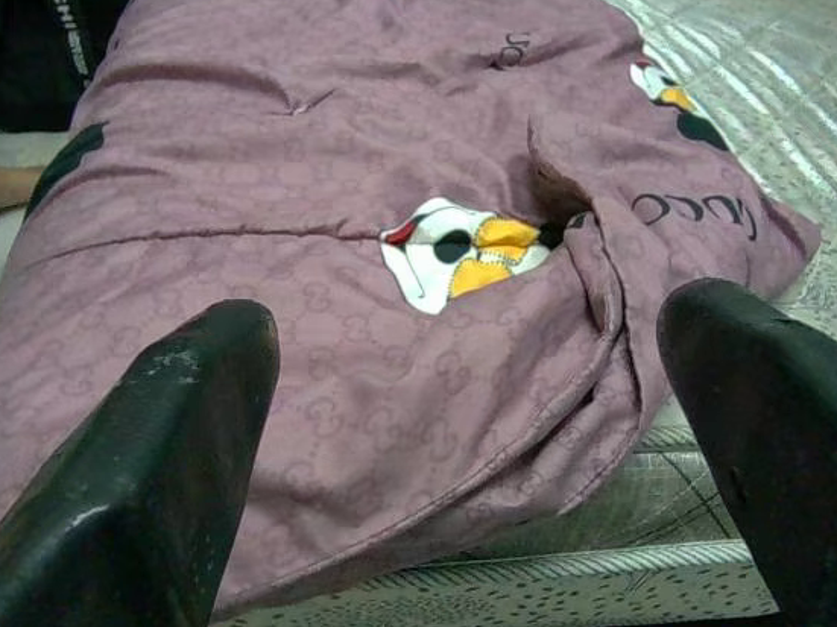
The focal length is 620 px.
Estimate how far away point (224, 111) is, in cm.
42.0
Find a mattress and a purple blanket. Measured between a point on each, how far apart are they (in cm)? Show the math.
Mattress: at (780, 26), depth: about 82.8 cm
Purple blanket: at (397, 138), depth: about 41.5 cm
Offset across the image: about 55.3 cm
Depth offset = 82.8 - 41.5 = 41.3 cm
Distance = sqrt(offset across the image^2 + depth offset^2) = sqrt(55.3^2 + 41.3^2) = 69.0 cm
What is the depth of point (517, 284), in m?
0.272
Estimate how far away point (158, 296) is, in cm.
29.3
